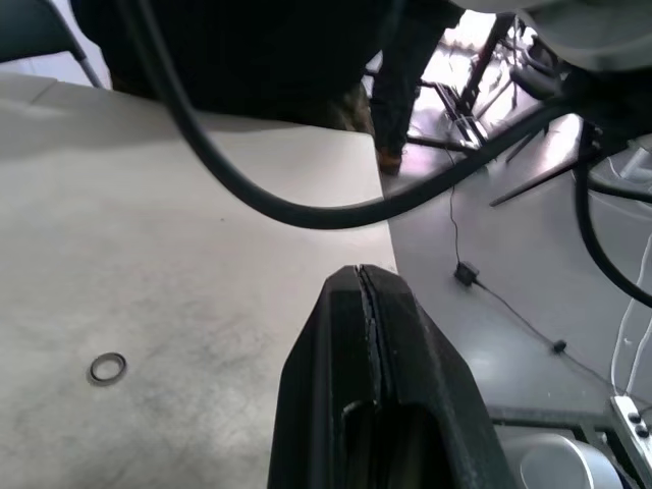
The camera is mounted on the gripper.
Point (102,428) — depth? Somewhere near 20.1 centimetres.
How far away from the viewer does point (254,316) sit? Depth: 27.0 centimetres.
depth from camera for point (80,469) Close to 18.7 centimetres.
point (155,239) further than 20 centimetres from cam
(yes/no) yes
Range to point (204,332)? The depth is 25.4 centimetres.
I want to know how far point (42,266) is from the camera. I'd estimate 26.6 centimetres.
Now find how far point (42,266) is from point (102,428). About 12.8 centimetres.
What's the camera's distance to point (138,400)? 21.5 centimetres from the camera.
